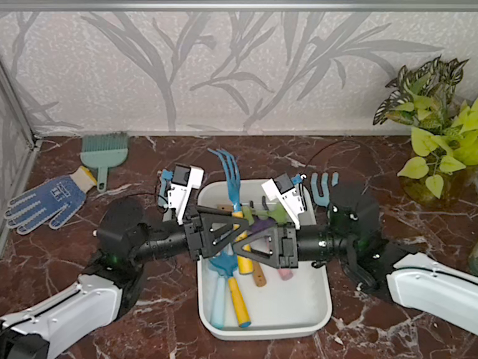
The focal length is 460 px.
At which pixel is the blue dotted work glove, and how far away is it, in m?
(62, 196), 1.099 m
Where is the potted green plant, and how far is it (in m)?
(454, 137), 0.902 m
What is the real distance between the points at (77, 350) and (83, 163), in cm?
47.2
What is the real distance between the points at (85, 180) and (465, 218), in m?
0.907
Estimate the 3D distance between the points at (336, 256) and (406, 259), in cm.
10.8
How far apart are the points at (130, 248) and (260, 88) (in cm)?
63.5
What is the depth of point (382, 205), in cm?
108.8
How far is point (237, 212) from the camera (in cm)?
74.4
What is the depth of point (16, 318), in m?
0.496
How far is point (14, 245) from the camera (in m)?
1.023
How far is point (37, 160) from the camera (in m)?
1.185
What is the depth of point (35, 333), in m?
0.479
